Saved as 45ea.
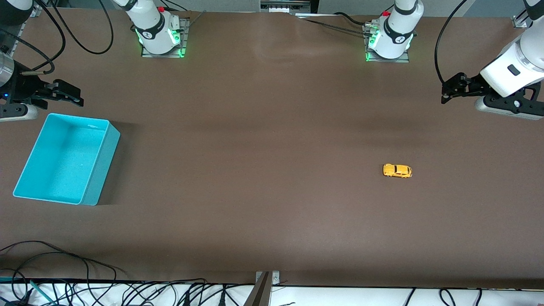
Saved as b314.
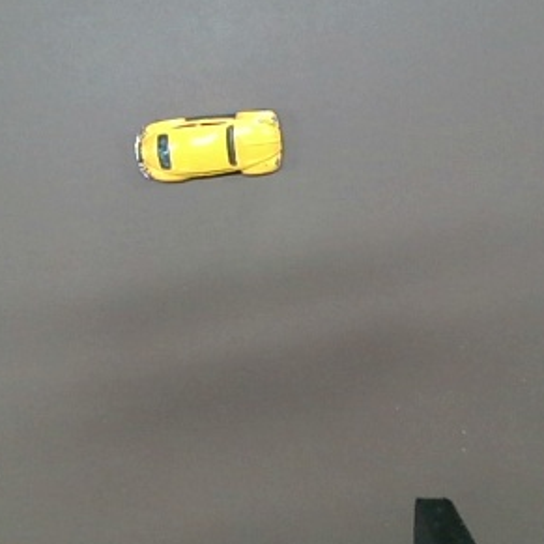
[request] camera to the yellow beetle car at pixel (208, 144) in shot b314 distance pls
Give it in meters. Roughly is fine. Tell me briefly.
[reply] It's roughly 0.53 meters from the lens.
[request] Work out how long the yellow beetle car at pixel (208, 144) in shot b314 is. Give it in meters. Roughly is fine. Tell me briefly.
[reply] It's 0.11 meters long.
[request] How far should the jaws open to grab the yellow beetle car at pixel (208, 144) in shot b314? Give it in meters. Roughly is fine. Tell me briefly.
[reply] It's about 0.04 meters across.
